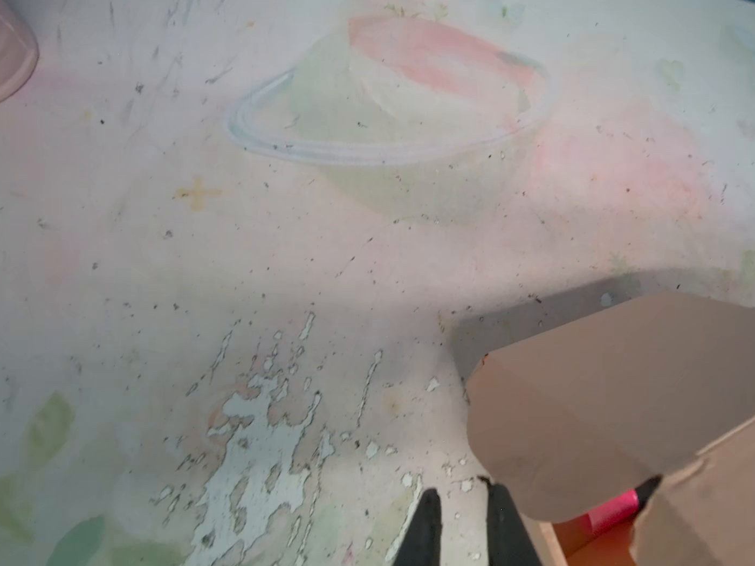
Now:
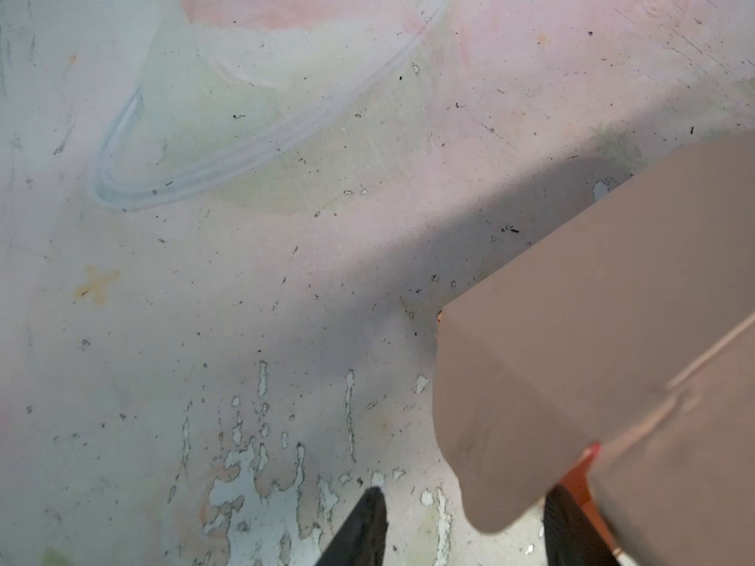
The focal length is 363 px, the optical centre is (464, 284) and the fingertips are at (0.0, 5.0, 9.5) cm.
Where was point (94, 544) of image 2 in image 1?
[102, 404]
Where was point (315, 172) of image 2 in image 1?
[405, 190]
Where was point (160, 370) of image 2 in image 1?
[224, 283]
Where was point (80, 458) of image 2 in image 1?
[122, 326]
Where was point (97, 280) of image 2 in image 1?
[199, 190]
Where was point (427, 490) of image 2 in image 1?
[410, 473]
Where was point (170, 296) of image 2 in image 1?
[256, 229]
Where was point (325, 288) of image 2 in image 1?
[383, 278]
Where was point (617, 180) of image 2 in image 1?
[620, 297]
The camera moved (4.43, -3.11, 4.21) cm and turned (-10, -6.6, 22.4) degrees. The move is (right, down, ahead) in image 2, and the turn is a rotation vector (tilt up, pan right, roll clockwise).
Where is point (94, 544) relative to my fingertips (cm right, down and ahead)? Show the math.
Same point in image 1: (102, 404)
Lens distortion: small
Corrected for the turn = (102, 404) rotated by (10, 6.6, -22.4) degrees = (244, 432)
Parallax in x = 244 - 94 = 150 px
Pixels from centre = 244 - 464 = -220 px
Depth = (focal length * move right - pixels from centre * move ahead) / parallax = (363 * 4.43 - (-220) * 4.21) / 150 = (1608.09 - (-926.2)) / 150 = 2534.29 / 150 = 16.9 cm
Right of the camera ~ -17.4 cm
Down from the camera ~ 11.3 cm
Offset = (right, down, depth) - fingertips = (-17.4, 11.3, 16.9) - (0.0, 5.0, 9.5) = (-17.4, 6.3, 7.4) cm
Between the fingers? no
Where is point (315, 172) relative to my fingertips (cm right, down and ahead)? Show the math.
Same point in image 1: (405, 190)
Lens distortion: small
Corrected for the turn = (405, 190) rotated by (10, 6.6, -22.4) degrees = (399, 146)
Parallax in x = 399 - 315 = 84 px
Pixels from centre = 399 - 464 = -65 px
Depth = (focal length * move right - pixels from centre * move ahead) / parallax = (363 * 4.43 - (-65) * 4.21) / 84 = (1608.09 - (-273.65)) / 84 = 1881.74 / 84 = 22.4 cm
Right of the camera ~ -9.2 cm
Down from the camera ~ -6.5 cm
Offset = (right, down, depth) - fingertips = (-9.2, -6.5, 22.4) - (0.0, 5.0, 9.5) = (-9.2, -11.5, 12.9) cm
Between the fingers? no
